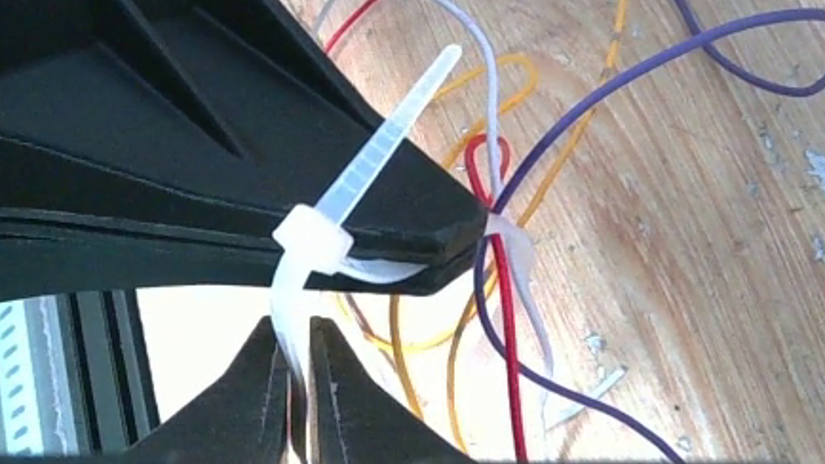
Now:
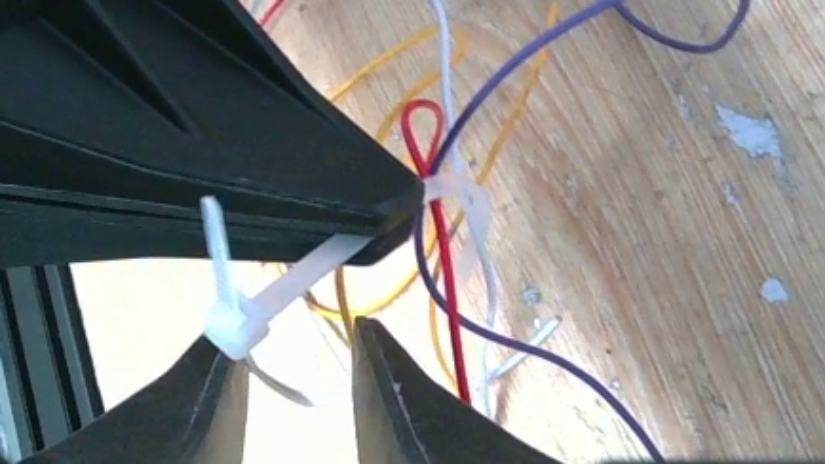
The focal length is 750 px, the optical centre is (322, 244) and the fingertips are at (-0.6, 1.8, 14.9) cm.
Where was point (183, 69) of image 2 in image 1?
[240, 93]
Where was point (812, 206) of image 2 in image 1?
out of view
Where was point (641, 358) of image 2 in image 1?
[713, 418]
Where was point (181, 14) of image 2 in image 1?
[241, 35]
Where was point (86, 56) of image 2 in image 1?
[141, 80]
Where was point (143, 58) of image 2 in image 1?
[197, 82]
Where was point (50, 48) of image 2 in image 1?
[106, 72]
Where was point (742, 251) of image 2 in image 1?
out of view
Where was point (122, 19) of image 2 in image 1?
[178, 42]
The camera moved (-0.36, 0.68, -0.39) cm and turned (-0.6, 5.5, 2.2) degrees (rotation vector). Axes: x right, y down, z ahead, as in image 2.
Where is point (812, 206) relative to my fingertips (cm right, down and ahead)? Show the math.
Match in image 1: out of view, so can't triangulate
Depth by eye ~ 15.7 cm
Right of the camera = (x - centre x) * depth / focal length = (812 - 322) * 15.7 / 750 = 10.3 cm
Down from the camera = (y - centre y) * depth / focal length = (206 - 244) * 15.7 / 750 = -0.8 cm
Offset = (right, down, depth) - fingertips = (10.3, -0.8, 15.7) - (-0.6, 1.8, 14.9) = (10.9, -2.6, 0.8) cm
Would the fingertips close on that exact spot? no
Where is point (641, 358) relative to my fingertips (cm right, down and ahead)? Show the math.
Match in image 1: (713, 418)
Lens distortion: small
With the camera's turn undone = (713, 418) rotated by (0.6, -5.5, -2.2) degrees = (631, 389)
Disparity in y = 389 - 358 = 31 px
Pixels from centre = 389 - 244 = 145 px
Depth = (focal length * move down - pixels from centre * move ahead) / disparity = (750 * 0.68 - 145 * (-0.39)) / 31 = (510 - (-56.55)) / 31 = 566.55 / 31 = 18.3 cm
Right of the camera = (x - centre x) * depth / focal length = (641 - 322) * 18.3 / 750 = 7.8 cm
Down from the camera = (y - centre y) * depth / focal length = (358 - 244) * 18.3 / 750 = 2.8 cm
Offset = (right, down, depth) - fingertips = (7.8, 2.8, 18.3) - (-0.6, 1.8, 14.9) = (8.4, 1.0, 3.4) cm
Would the fingertips close on that exact spot? no
